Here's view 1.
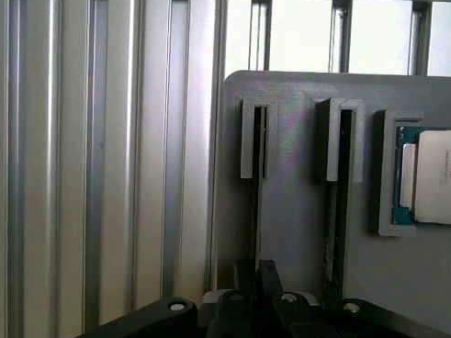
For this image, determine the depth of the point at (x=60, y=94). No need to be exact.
18 cm from the camera.

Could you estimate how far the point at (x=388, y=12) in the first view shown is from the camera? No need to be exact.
Approximately 18 cm.

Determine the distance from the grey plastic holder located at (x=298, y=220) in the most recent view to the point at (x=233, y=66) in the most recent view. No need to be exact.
They're about 8 cm apart.

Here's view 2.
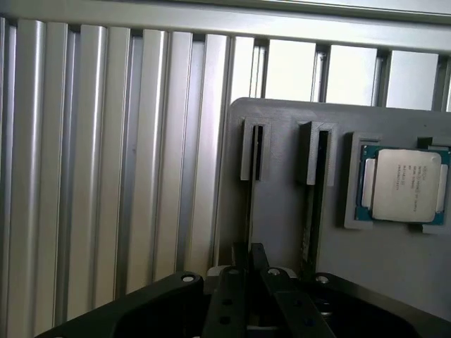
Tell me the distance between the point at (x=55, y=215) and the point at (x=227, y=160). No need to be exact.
roughly 12 cm

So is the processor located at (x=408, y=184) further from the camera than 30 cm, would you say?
No.

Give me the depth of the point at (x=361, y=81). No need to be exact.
The point at (x=361, y=81) sits about 18 cm away.

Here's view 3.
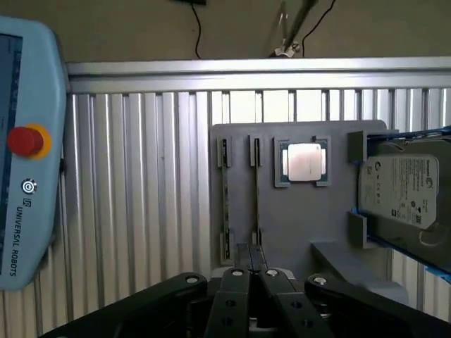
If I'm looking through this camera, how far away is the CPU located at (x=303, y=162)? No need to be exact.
Roughly 31 cm from the viewpoint.

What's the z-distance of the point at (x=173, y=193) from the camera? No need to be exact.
Approximately 34 cm.

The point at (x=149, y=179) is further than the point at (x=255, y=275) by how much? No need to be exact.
22 cm.

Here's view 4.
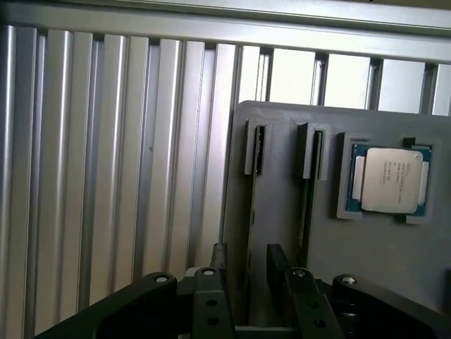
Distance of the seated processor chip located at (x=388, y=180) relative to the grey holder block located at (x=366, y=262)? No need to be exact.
Around 6 cm.

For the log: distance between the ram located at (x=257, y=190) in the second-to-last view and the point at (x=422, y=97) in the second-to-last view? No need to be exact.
I get 23 cm.

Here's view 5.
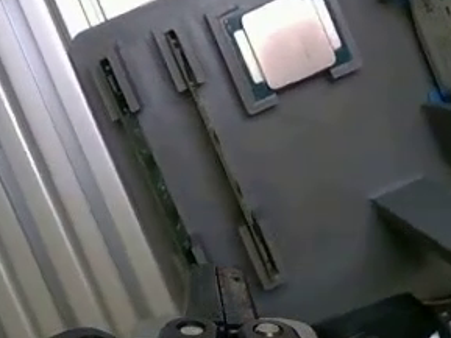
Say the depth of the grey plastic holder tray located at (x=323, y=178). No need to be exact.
It's roughly 34 cm from the lens.

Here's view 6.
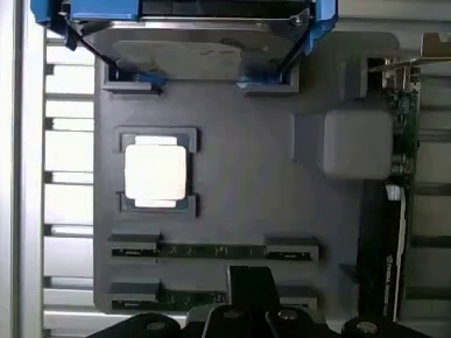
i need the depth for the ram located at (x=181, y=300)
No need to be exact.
Maybe 33 cm.

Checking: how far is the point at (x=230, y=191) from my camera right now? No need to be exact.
Close to 33 cm.

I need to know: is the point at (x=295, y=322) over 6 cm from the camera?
Yes.

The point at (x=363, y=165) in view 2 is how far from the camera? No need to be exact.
It's about 16 cm away.

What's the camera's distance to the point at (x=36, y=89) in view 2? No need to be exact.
18 cm.

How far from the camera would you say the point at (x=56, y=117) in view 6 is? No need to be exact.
Maybe 33 cm.

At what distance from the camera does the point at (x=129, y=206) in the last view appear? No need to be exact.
About 32 cm from the camera.

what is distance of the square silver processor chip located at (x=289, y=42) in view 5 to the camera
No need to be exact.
That's 31 cm.

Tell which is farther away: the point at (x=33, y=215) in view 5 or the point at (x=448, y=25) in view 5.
Looks like the point at (x=33, y=215) in view 5.

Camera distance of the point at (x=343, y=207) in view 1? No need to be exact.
About 16 cm.

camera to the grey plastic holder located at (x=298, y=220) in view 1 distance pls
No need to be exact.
Looks like 17 cm.

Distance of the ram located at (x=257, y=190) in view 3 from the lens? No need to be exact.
I'd estimate 32 cm.

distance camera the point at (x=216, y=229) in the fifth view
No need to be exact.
About 34 cm.

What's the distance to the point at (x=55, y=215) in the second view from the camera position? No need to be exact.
Around 18 cm.

